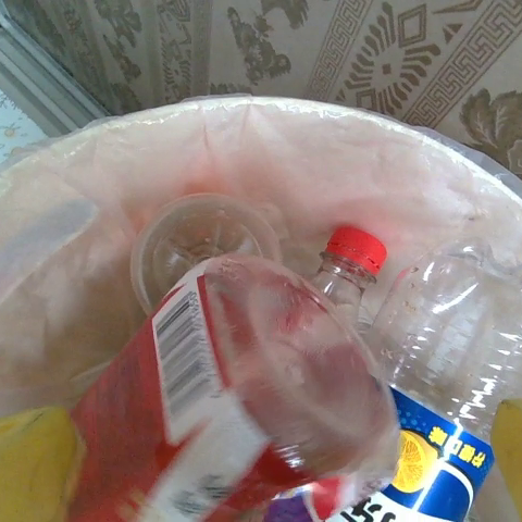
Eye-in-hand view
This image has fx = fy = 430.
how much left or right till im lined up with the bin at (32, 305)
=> 4.2 inches to the left
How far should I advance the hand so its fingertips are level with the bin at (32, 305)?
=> 3.5 inches
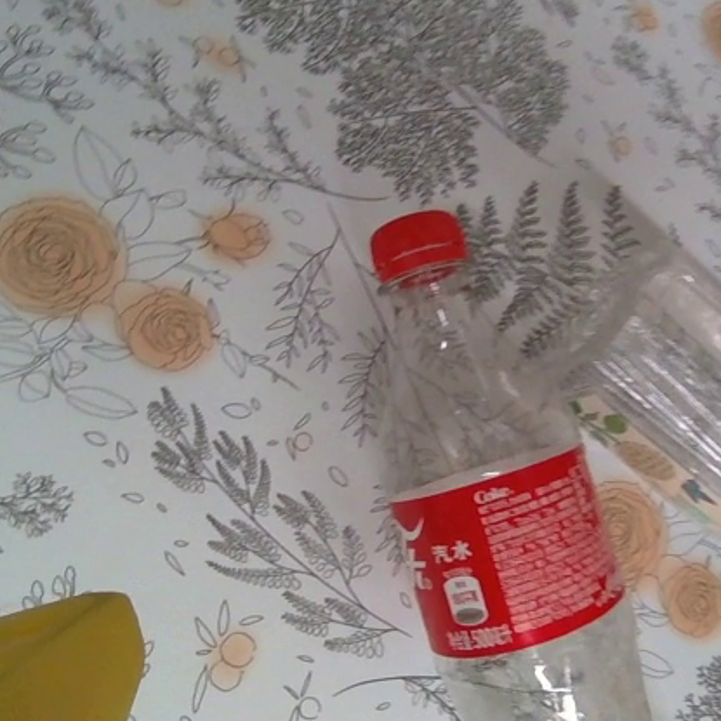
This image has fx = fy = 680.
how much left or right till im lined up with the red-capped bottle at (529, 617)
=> 0.6 inches to the right
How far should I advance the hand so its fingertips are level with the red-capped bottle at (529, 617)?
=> 2.4 inches
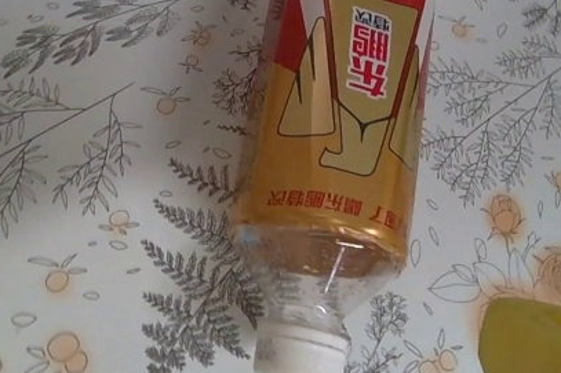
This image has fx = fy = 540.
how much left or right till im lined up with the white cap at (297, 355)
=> 1.0 inches to the right
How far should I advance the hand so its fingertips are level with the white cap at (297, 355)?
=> 2.1 inches
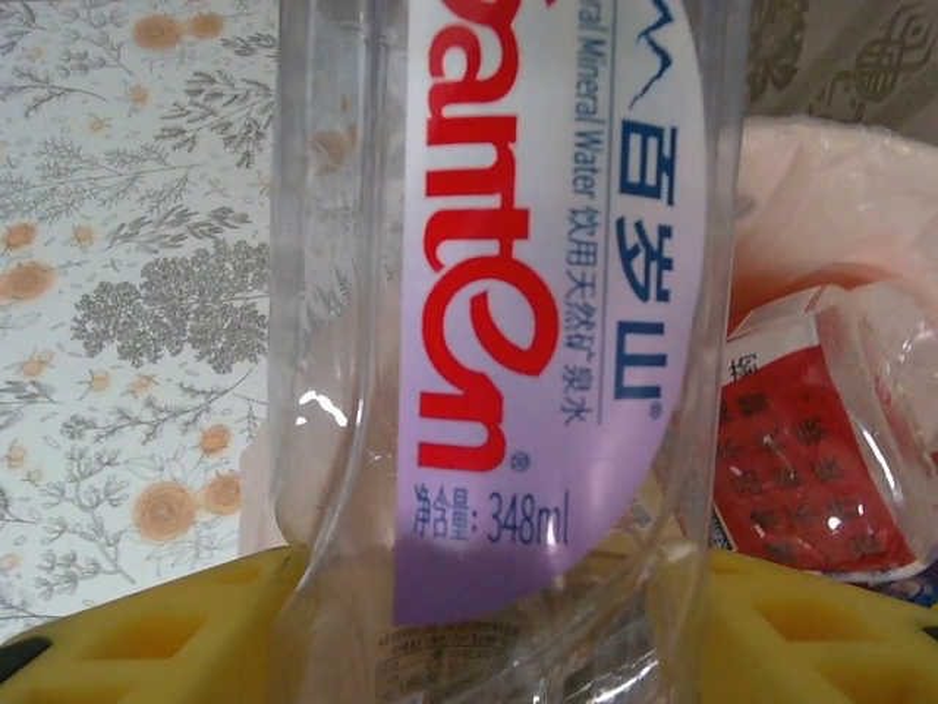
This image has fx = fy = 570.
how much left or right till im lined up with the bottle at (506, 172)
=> 0.1 inches to the right
